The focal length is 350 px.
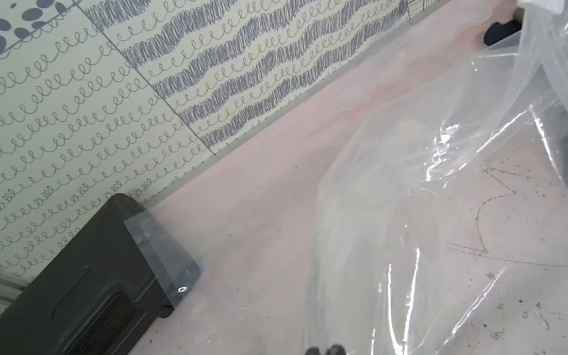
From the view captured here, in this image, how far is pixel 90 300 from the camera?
44.9 cm

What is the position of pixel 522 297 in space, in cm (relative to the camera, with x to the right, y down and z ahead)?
(22.0, 10.4, 29.5)

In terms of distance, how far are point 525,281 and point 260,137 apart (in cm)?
40.8

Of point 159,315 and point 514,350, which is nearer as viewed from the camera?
point 514,350

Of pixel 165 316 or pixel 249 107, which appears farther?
pixel 249 107

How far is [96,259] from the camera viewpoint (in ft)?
1.586

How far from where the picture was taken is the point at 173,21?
0.473m

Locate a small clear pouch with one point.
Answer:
(158, 257)

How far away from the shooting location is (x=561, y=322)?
274 millimetres

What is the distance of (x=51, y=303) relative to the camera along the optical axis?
0.477m

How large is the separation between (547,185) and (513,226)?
56mm

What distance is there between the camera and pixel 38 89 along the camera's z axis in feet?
1.558

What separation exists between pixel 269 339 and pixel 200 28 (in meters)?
0.384

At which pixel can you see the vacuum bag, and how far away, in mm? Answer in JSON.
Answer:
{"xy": [505, 246], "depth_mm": 322}

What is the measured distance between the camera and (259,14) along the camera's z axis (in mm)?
500

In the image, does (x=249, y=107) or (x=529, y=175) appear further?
(x=249, y=107)

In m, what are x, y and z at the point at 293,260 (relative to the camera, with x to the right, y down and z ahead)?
(0.014, 0.095, 0.428)

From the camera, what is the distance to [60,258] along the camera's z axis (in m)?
0.518

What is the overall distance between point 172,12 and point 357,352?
0.437 m
